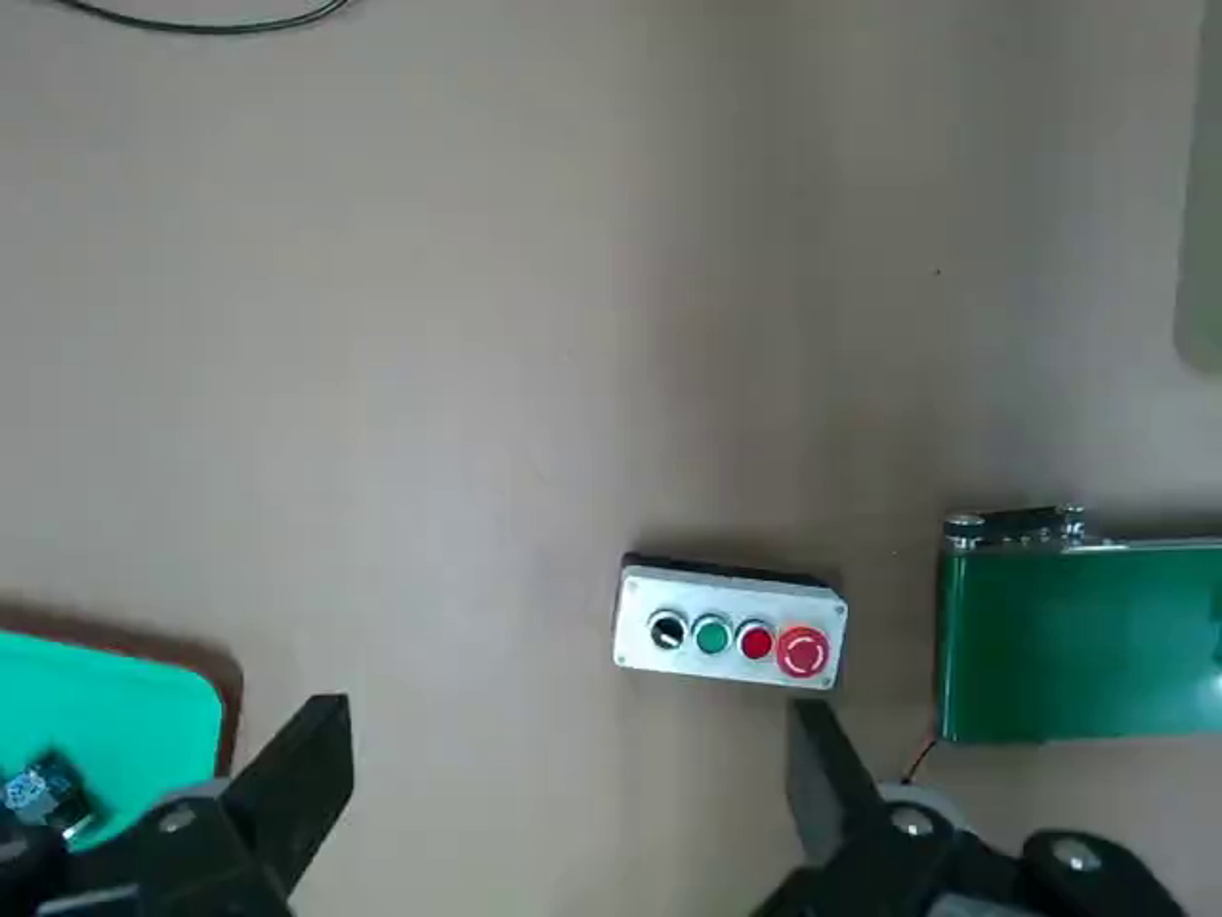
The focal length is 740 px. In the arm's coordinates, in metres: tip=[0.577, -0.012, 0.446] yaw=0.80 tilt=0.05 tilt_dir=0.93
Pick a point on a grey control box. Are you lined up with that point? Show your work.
Grey control box: pixel (730, 640)
Spot straight below the gripper: (586, 465)
Error right in the image ≈ 0.105 m
Error up in the image ≈ -0.122 m
Image right, in the arm's axes = (cos(yaw), sin(yaw)) = (cos(0.80), sin(0.80)) = (0.697, 0.717)
Image up, in the arm's axes = (-sin(yaw), cos(yaw)) = (-0.717, 0.697)
Move = error right · image right + error up · image up = 0.105 · (0.697, 0.717) + (-0.122) · (-0.717, 0.697) = (0.161, -0.010) m
New position = tip + move = (0.577, -0.012) + (0.161, -0.010) = (0.738, -0.022) m
Length of the move = √(0.161² + (-0.010)²) = 0.161 m
Lined up (within 0.02 m)? 0.161 ≥ 0.02, so no
